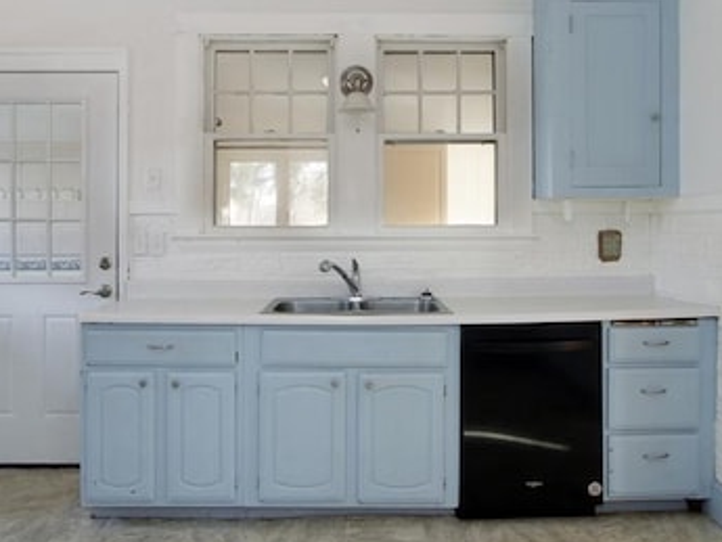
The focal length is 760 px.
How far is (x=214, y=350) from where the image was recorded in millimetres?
3205

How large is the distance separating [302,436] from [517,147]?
176cm

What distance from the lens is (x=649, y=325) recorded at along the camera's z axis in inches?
125

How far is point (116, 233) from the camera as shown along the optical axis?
3872 mm

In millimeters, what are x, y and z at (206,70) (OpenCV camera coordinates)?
(-773, -1011, 3808)

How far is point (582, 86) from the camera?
341 centimetres

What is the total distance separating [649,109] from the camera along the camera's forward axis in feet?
11.2

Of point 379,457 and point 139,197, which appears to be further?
point 139,197

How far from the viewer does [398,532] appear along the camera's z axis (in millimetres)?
3150

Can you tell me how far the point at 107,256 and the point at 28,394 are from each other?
0.80m

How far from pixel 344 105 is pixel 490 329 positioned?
4.40ft

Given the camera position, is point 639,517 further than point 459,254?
No

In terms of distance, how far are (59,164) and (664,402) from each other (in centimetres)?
308

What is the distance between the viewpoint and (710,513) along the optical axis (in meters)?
3.23

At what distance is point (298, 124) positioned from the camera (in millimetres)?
3830

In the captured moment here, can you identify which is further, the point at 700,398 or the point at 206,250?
the point at 206,250

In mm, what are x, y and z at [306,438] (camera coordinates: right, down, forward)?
(-221, 689, 3213)

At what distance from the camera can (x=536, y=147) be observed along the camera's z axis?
365cm

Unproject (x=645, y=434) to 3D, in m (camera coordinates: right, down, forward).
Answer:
(1.21, 0.69, 3.21)

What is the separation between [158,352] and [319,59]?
1.66m

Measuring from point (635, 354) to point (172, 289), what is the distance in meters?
2.21
